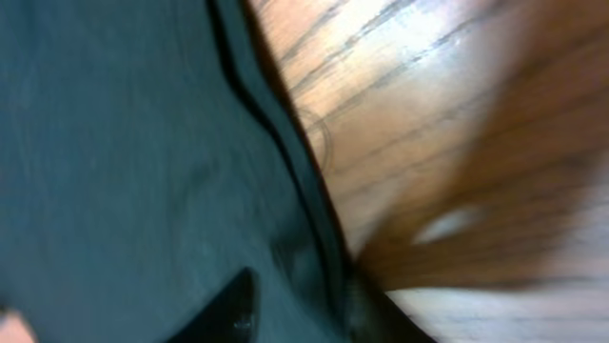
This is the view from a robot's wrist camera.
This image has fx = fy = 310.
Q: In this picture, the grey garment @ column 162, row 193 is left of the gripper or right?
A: Left
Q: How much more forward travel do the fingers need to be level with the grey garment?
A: 2.8 cm
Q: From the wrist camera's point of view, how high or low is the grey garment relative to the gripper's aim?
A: Up by 1.6 cm
